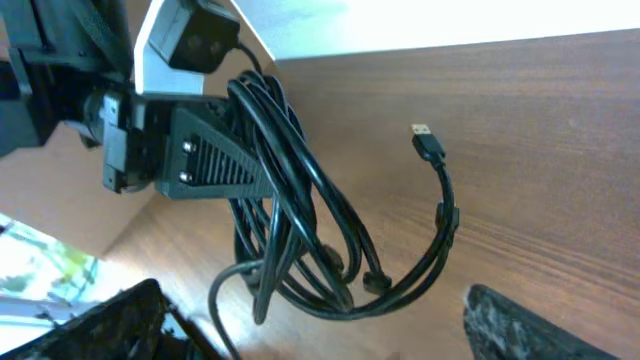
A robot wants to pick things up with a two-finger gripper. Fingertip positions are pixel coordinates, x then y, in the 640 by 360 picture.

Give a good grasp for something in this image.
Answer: [[396, 274], [460, 318]]

